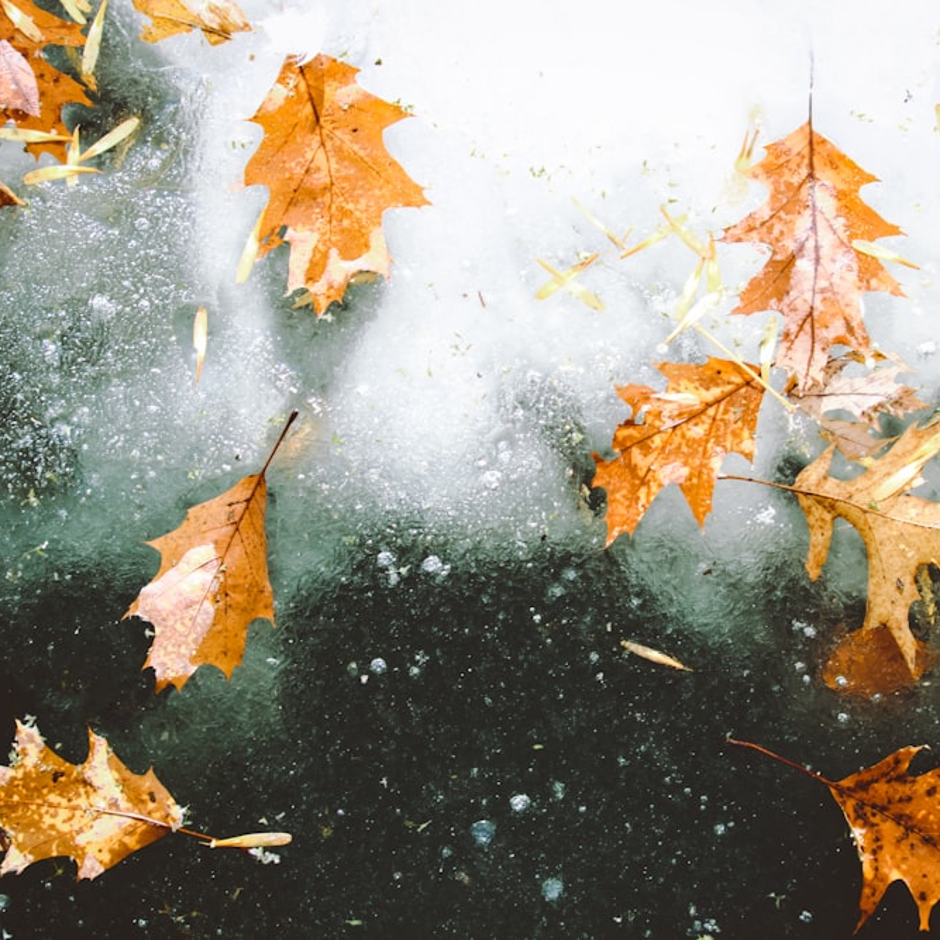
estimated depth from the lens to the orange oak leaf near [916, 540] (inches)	19.3
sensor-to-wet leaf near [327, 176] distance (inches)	19.2
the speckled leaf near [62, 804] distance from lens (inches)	20.3
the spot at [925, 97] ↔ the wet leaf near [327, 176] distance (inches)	11.0
